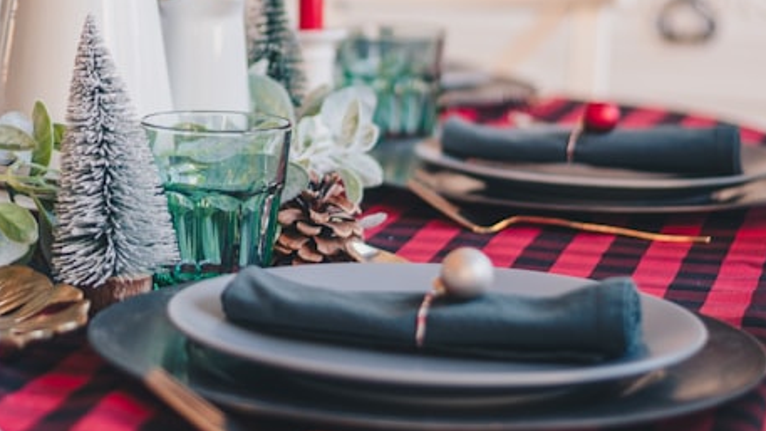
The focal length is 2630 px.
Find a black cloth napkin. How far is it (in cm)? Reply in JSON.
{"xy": [448, 321], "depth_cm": 116.4}
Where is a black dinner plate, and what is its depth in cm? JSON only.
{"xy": [366, 410], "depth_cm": 113.1}
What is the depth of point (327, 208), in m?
1.430
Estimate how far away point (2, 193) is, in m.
1.339
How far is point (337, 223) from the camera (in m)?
1.423
